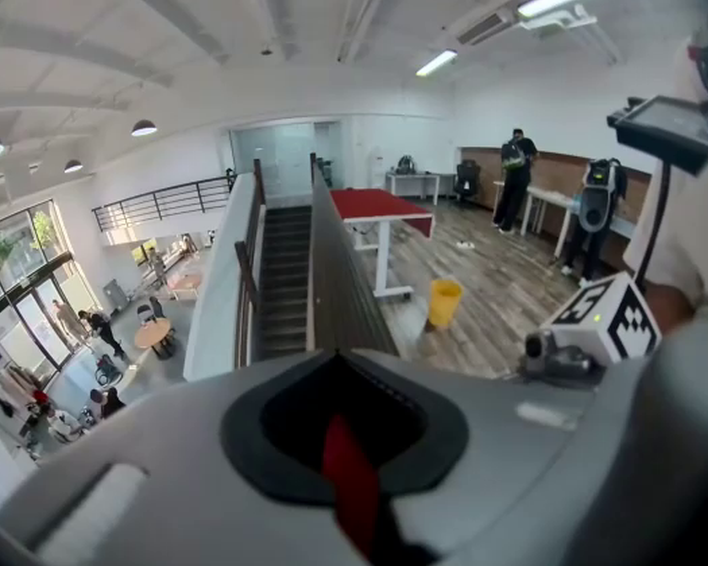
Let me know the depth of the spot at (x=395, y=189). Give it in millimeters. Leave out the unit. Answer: 4264
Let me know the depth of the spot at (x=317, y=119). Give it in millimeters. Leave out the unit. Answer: 3799
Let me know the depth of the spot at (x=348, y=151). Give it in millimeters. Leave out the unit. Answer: 4119
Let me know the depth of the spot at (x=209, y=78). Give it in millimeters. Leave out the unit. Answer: 2213
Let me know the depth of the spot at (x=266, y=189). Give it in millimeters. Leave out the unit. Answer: 4672
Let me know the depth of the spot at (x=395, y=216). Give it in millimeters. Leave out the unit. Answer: 1101
